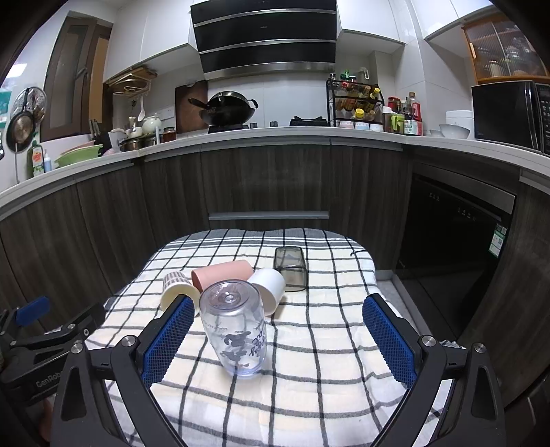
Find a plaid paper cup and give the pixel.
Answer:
(177, 291)

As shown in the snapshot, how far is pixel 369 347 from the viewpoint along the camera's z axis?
264 mm

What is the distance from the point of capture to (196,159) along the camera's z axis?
912 mm

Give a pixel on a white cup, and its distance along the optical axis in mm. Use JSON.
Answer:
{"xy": [270, 289], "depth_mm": 324}

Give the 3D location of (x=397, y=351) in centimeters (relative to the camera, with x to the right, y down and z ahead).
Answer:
(4.8, 4.7, 6.7)

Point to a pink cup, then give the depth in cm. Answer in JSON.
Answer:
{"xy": [222, 273], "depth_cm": 36.1}

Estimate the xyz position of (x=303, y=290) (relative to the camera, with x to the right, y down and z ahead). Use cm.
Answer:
(5.0, 10.6, 40.8)

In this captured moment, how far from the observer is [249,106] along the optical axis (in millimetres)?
1004

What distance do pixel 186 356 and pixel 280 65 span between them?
5.027 feet

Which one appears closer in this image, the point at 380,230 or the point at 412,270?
the point at 412,270

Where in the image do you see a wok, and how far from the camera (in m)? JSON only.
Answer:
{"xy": [227, 108], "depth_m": 0.955}

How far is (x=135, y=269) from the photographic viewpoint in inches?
36.69

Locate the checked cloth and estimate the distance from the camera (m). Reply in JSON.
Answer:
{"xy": [330, 347], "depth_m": 0.276}

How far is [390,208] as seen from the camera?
0.942 metres

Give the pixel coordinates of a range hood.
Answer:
(265, 38)

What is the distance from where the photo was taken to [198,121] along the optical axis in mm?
1314

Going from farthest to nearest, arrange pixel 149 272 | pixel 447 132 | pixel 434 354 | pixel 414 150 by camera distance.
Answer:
pixel 414 150 > pixel 447 132 > pixel 149 272 > pixel 434 354

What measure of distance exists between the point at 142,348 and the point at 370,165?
1.008 meters

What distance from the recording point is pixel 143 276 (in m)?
0.447

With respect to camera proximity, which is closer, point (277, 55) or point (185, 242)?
point (185, 242)

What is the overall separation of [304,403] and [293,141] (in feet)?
2.971

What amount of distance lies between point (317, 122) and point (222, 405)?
1.158 m

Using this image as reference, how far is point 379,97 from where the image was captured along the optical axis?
1009mm
